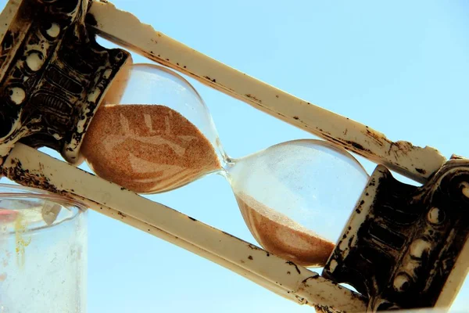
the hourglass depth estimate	0.296 m
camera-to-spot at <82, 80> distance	0.286 m
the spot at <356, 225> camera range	0.281 m
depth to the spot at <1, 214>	0.263 m
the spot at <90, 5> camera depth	0.294 m
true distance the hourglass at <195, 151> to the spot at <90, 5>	0.064 m
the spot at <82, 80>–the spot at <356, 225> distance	0.106 m
